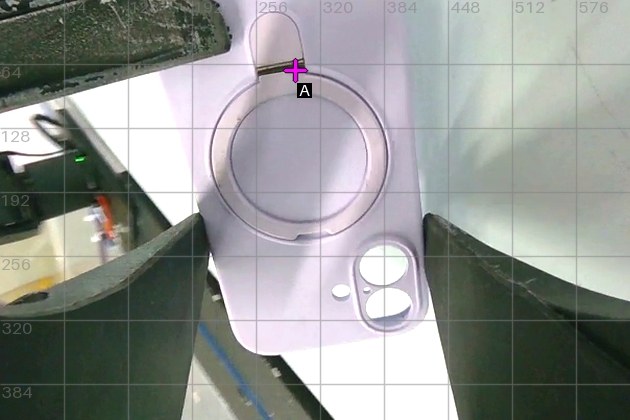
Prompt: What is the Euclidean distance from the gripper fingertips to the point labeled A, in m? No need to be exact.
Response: Distance is 0.06 m.

